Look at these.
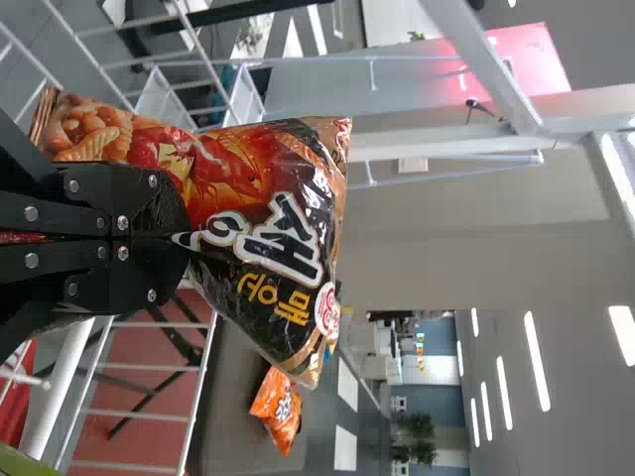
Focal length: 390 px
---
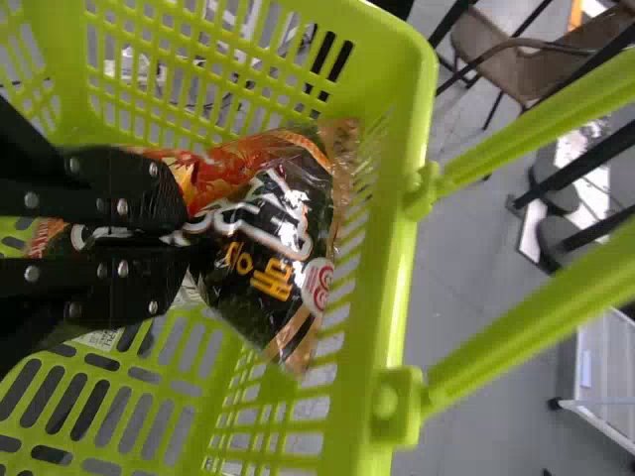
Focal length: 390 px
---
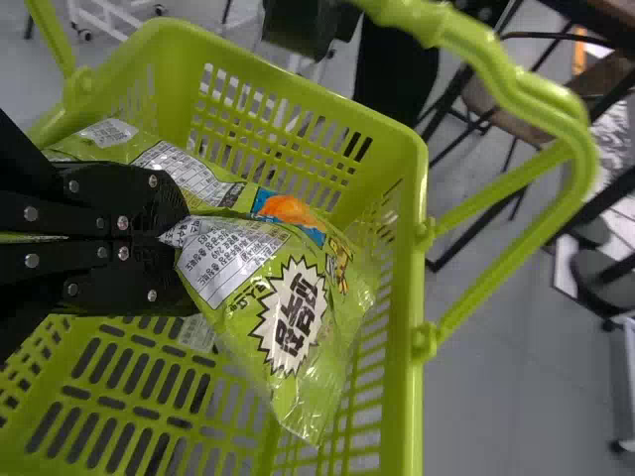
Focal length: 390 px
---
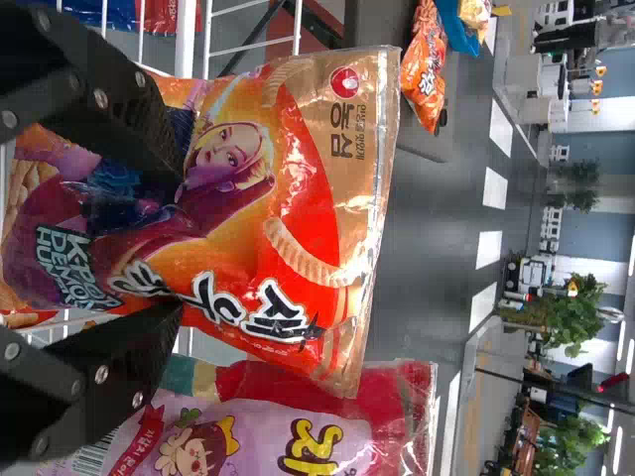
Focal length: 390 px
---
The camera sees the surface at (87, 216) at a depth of 17 centimetres.
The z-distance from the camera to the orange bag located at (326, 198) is 15 centimetres.
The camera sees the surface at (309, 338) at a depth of 15 centimetres.
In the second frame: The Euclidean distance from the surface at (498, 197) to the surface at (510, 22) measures 146 centimetres.
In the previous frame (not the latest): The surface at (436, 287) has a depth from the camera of 149 centimetres.
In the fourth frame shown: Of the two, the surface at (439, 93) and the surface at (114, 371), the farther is the surface at (439, 93).
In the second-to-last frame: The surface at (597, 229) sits 195 centimetres from the camera.
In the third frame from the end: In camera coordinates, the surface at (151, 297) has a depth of 14 centimetres.
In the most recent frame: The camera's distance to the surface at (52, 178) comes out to 17 centimetres.
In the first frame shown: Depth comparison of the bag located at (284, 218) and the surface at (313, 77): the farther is the surface at (313, 77).
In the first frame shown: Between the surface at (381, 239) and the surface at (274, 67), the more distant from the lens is the surface at (274, 67).
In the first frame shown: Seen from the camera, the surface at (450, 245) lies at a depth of 152 centimetres.
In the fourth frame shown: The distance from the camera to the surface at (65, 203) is 17 centimetres.
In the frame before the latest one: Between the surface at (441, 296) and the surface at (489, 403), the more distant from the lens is the surface at (441, 296).
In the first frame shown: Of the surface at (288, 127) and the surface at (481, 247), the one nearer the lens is the surface at (288, 127).
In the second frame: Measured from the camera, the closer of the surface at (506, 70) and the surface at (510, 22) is the surface at (506, 70).
